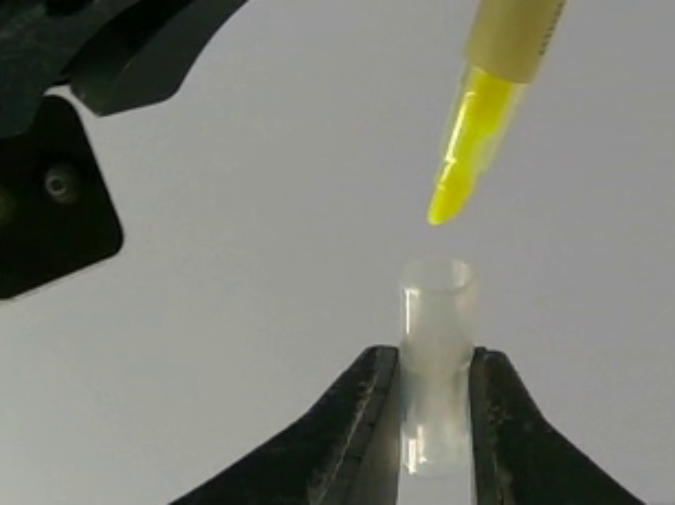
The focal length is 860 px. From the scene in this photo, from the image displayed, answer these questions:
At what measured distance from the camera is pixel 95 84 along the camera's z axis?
17.6 centimetres

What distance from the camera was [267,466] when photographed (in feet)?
0.309

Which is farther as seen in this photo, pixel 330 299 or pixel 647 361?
pixel 330 299

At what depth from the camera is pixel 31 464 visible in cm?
72.2

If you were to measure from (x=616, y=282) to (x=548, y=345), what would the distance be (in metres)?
0.068

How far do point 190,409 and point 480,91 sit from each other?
0.601 m

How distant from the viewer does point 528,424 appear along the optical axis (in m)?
0.103

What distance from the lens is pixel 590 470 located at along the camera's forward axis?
0.088 meters

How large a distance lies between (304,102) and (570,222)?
21.7cm

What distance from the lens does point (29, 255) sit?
0.660 ft

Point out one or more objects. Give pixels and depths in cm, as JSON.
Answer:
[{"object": "highlighter", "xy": [528, 20], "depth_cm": 11.2}]

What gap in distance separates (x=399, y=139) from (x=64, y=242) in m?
0.458

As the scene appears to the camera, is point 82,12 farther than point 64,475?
No

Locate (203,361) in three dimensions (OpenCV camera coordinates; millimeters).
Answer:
(-101, 84, 681)

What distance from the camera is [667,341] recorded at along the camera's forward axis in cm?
58.6

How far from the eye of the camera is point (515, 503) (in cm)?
8.0

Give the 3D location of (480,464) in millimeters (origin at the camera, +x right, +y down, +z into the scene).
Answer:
(16, 23, 92)

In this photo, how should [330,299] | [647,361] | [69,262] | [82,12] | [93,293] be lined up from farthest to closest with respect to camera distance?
1. [93,293]
2. [330,299]
3. [647,361]
4. [69,262]
5. [82,12]
